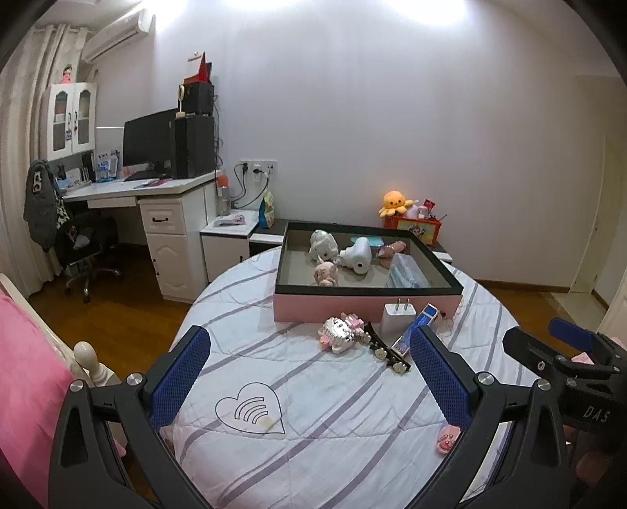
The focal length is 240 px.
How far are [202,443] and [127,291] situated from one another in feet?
5.573

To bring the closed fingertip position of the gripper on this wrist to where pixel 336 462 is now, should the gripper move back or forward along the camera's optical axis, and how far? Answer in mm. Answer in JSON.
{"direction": "forward", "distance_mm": 21}

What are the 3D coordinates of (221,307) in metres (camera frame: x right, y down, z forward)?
(-0.124, 0.073, 0.331)

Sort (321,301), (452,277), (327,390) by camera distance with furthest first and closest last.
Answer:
(452,277) > (321,301) > (327,390)

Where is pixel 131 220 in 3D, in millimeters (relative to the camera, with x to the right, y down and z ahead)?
(-1569, -330, 1726)

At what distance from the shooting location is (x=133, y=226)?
1751 millimetres

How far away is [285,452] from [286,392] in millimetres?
68

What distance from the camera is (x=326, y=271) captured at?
0.355 meters

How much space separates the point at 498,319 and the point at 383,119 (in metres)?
1.349

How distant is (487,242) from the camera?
151.8 centimetres

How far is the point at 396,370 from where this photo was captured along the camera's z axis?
0.816ft

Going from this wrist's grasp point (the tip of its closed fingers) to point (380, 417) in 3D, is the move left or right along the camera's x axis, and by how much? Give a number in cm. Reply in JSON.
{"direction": "right", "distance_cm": 7.3}

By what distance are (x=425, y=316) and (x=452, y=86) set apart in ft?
5.401

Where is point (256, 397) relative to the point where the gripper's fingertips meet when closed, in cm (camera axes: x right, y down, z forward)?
(-5.1, 10.6, 8.0)

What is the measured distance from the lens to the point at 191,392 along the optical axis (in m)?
0.202

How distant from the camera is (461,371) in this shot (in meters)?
0.067

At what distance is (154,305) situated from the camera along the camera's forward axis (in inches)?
50.98

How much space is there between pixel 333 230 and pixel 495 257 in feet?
6.045

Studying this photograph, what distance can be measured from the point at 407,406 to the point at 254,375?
168 mm

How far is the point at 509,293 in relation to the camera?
159.9cm

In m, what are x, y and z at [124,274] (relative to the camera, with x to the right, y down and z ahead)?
(-1.480, 0.136, 1.542)

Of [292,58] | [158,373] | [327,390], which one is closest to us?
[158,373]

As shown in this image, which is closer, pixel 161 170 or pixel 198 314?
pixel 198 314

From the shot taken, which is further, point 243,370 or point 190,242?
point 190,242

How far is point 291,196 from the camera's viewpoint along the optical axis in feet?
5.057

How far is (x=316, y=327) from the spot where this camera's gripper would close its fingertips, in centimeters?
19.4

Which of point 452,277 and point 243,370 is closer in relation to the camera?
point 243,370
